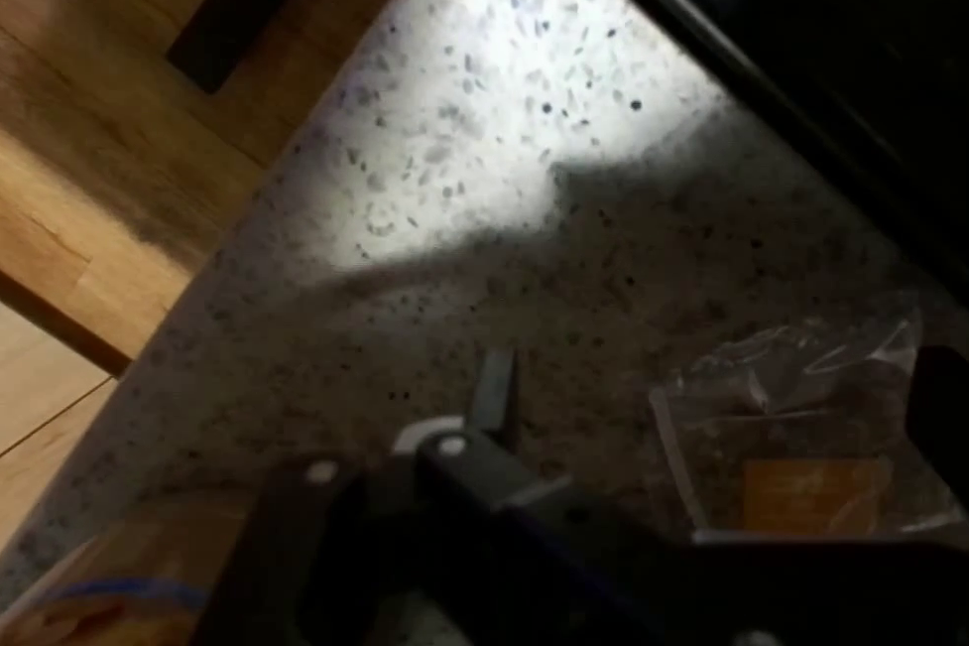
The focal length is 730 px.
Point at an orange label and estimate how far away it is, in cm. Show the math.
Location: (811, 495)
Endpoints: (741, 497), (881, 497)
Size in pixels = 881 - 741 = 140 px
Actual size: about 3.9 cm
Distance = focal length * actual size / size in pixels = 730 * 3.9 / 140 = 20.3 cm
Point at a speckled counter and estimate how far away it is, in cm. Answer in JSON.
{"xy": [490, 150], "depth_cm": 17.7}
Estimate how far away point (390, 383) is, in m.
0.198
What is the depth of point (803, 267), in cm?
18.6
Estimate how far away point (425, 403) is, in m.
0.200
